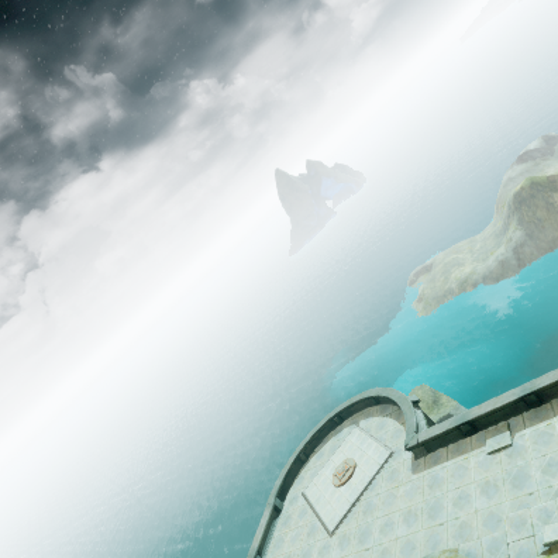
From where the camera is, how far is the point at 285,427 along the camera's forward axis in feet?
277

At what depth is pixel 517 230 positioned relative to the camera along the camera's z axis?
54.3 metres

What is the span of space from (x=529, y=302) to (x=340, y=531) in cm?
3667

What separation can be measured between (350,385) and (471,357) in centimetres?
2428

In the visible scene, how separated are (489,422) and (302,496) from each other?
1457 centimetres

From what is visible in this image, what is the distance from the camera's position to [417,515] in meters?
23.6

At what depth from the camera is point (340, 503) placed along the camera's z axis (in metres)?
28.8

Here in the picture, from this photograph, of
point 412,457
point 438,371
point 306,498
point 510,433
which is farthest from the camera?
point 438,371

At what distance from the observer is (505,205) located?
63241 mm

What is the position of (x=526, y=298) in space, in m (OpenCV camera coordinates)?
(28.61, 1.86, 51.75)

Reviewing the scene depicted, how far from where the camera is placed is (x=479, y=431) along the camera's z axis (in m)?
24.2

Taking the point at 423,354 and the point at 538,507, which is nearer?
the point at 538,507

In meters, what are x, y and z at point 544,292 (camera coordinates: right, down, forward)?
(29.99, 1.20, 50.36)

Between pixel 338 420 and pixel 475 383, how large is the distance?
22219 mm

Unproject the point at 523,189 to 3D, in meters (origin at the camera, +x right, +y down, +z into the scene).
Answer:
(30.12, -11.15, 53.09)

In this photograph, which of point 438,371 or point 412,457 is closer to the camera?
point 412,457

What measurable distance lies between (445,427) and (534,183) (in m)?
39.6

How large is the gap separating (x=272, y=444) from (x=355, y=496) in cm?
5746

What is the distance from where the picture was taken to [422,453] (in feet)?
86.2

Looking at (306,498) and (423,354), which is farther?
(423,354)

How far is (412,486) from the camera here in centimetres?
2528

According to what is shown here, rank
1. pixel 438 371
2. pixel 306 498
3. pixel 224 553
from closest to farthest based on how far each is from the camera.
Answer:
pixel 306 498 → pixel 438 371 → pixel 224 553

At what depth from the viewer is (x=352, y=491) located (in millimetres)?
28737
